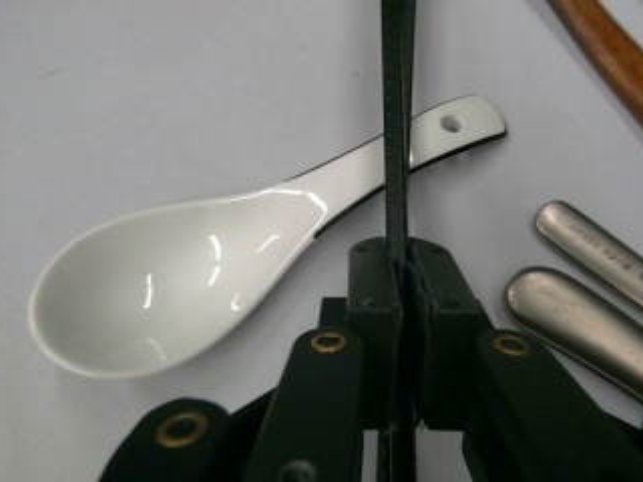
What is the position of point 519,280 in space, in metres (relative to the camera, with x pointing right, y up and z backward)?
(0.052, -0.010, -0.111)

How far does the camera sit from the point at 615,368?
0.101 metres

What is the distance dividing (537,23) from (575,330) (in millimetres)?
104

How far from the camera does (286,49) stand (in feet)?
0.492

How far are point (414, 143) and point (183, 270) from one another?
0.068 m

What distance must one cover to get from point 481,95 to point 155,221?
10.4 centimetres

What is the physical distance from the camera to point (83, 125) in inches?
5.86

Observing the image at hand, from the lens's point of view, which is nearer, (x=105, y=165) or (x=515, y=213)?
(x=515, y=213)

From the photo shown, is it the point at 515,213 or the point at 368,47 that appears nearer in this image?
the point at 515,213

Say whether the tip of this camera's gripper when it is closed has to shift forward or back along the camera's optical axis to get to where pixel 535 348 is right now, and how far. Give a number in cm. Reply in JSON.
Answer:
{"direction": "back", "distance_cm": 4.6}

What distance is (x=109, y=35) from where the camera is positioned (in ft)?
0.529

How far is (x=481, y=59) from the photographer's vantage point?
0.140m

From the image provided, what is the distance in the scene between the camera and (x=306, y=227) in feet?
0.371

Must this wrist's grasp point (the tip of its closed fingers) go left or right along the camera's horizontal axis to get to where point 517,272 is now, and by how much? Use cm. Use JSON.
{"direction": "right", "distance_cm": 3.7}

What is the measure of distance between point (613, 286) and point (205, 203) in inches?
4.35

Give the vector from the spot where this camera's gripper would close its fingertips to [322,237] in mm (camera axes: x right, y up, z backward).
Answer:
(-16, 9, -14)

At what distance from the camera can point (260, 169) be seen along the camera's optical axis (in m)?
0.135

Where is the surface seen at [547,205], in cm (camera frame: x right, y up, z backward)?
(6.4, 1.0, -11.9)

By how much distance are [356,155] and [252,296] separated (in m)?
0.044

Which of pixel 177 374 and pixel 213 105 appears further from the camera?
pixel 213 105

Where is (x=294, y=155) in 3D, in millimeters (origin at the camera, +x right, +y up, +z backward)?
(-8, 26, -136)

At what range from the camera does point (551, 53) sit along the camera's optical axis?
0.138 metres

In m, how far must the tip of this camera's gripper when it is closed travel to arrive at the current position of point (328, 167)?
0.032

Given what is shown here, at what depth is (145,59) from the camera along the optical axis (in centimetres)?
15.5
